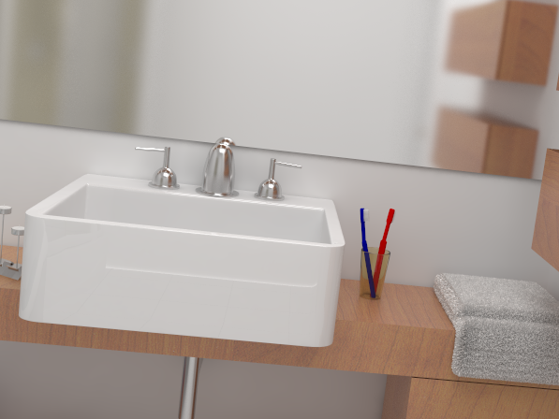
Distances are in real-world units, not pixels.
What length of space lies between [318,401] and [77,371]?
67 centimetres

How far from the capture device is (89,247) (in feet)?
5.63

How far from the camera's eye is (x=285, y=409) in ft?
7.76

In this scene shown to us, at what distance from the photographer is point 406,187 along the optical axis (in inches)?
88.1

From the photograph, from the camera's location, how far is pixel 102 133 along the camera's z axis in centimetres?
222

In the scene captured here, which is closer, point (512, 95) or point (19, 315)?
point (19, 315)

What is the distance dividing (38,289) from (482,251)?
117 cm

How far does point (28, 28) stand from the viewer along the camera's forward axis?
2.16 m

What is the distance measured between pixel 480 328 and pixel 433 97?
638 millimetres

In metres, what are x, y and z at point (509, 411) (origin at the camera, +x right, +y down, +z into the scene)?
(0.55, 0.49, 1.98)

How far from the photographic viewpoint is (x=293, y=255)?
1713 millimetres

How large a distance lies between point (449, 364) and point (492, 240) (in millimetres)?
454

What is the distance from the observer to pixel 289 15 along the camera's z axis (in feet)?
7.04

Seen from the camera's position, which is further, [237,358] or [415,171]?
[415,171]

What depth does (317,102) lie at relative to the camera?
2186mm

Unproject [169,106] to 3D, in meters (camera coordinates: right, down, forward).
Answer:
(-0.28, -0.27, 2.19)

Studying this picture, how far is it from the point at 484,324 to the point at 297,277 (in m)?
0.50

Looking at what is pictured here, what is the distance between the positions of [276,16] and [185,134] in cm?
39

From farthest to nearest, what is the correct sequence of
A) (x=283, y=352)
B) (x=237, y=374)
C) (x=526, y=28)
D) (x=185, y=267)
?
(x=237, y=374) → (x=526, y=28) → (x=283, y=352) → (x=185, y=267)

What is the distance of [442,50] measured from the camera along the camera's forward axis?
2153mm

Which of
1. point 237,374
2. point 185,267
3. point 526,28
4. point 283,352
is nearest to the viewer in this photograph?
point 185,267

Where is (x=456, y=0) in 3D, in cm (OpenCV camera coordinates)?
(46, -55, 213)

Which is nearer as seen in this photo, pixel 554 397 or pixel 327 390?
pixel 554 397
